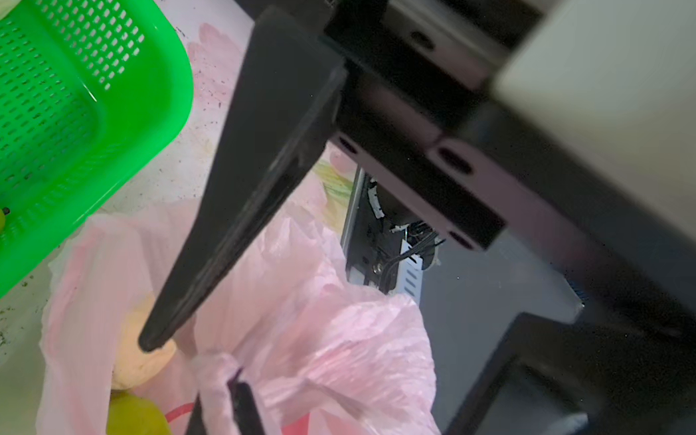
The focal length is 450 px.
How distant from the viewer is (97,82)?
0.333m

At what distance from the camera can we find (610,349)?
0.110 metres

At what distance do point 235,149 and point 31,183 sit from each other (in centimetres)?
28.9

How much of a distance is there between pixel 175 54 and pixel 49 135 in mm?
121

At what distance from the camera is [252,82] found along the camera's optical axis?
0.089 metres

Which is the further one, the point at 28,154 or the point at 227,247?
the point at 28,154

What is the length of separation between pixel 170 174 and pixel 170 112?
102 mm

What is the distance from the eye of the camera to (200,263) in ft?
0.320

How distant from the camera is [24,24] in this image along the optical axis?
0.303 metres

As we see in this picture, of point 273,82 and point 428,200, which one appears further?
point 428,200

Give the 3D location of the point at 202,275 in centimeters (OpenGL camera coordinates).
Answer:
(-3.3, -1.2, -9.9)

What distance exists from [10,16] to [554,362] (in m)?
0.406

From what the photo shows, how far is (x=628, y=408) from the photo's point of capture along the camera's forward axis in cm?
9.7

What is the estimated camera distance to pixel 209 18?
1.530 feet

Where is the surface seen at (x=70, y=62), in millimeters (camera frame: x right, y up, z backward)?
(-233, 121, -323)

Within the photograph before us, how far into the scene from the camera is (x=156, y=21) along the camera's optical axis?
301mm

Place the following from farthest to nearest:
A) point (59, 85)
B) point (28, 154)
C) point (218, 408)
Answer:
point (59, 85) > point (28, 154) > point (218, 408)

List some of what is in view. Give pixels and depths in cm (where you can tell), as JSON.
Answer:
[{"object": "green basket", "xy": [10, 101], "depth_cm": 28.6}, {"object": "cream pear", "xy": [141, 356]}]
